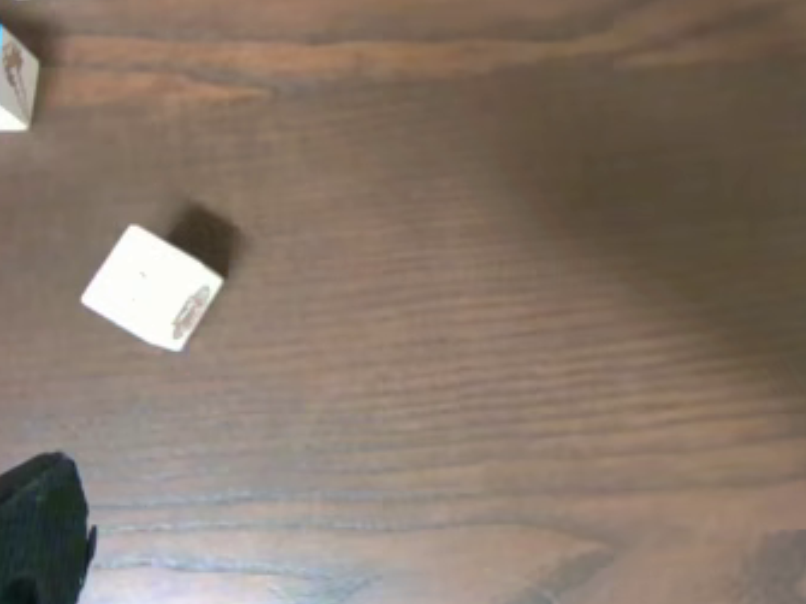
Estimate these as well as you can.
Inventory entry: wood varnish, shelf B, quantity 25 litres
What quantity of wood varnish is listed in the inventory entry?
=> The entry lists 25 litres of wood varnish.
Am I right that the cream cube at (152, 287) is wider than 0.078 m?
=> No
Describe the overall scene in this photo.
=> A brown wooden surface is seen from above, with a white cube on the left that has a brown marking on one side. Another cube, with a bit of blue on it, is cut off at the upper left edge. Part of a black gripper shows at the lower left, and soft shadow darkens the right side.
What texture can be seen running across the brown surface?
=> It has a streaky wood grain running across it.
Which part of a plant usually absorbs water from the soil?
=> The roots usually absorb water from the soil.
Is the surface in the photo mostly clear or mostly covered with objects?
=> The surface is mostly clear.
